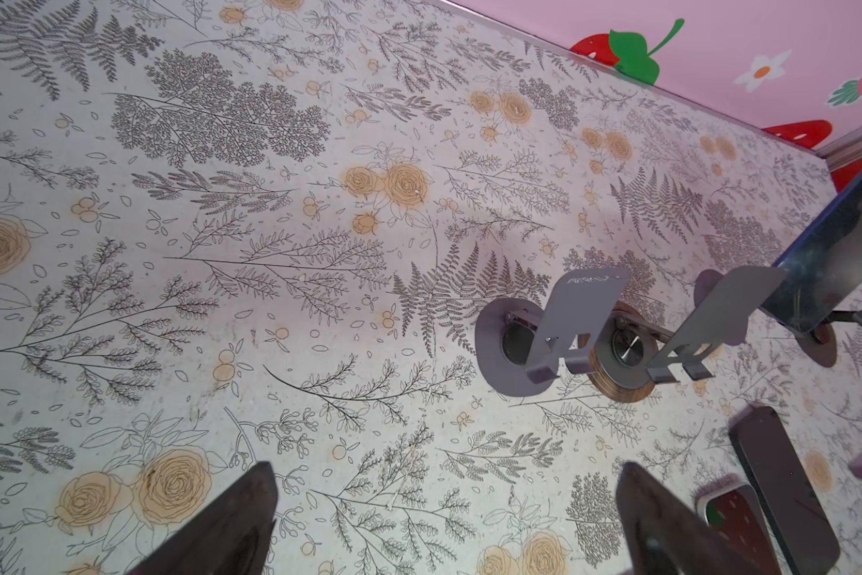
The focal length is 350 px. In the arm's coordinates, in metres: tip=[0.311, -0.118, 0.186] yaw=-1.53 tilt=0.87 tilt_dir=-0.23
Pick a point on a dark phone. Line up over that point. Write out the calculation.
Dark phone: at (771, 464)
Going straight down, the gripper lands at: (369, 448)
Error right in the image ~ 0.407 m
Error up in the image ~ -0.023 m
Image right, in the arm's axes = (cos(yaw), sin(yaw)) = (cos(-1.53), sin(-1.53)) = (0.041, -0.999)
Image up, in the arm's axes = (-sin(yaw), cos(yaw)) = (0.999, 0.041)
Move = error right * image right + error up * image up = 0.407 * (0.041, -0.999) + (-0.023) * (0.999, 0.041) = (-0.006, -0.408) m
Target = tip + move = (0.311, -0.118) + (-0.006, -0.408) = (0.305, -0.526) m
Length of the move = sqrt((-0.006)**2 + (-0.408)**2) = 0.408 m
Lined up before moving (within 0.02 m)? 0.408 >= 0.02, so no
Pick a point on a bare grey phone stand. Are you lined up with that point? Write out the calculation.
Bare grey phone stand: at (574, 335)
Going straight down, the gripper lands at: (369, 448)
Error right in the image ~ 0.133 m
Error up in the image ~ 0.071 m
Image right, in the arm's axes = (cos(yaw), sin(yaw)) = (cos(-1.53), sin(-1.53)) = (0.041, -0.999)
Image up, in the arm's axes = (-sin(yaw), cos(yaw)) = (0.999, 0.041)
Move = error right * image right + error up * image up = 0.133 * (0.041, -0.999) + 0.071 * (0.999, 0.041) = (0.076, -0.130) m
Target = tip + move = (0.311, -0.118) + (0.076, -0.130) = (0.387, -0.248) m
Length of the move = sqrt(0.076**2 + (-0.130)**2) = 0.151 m
Lined up (within 0.02 m)? 0.151 >= 0.02, so no
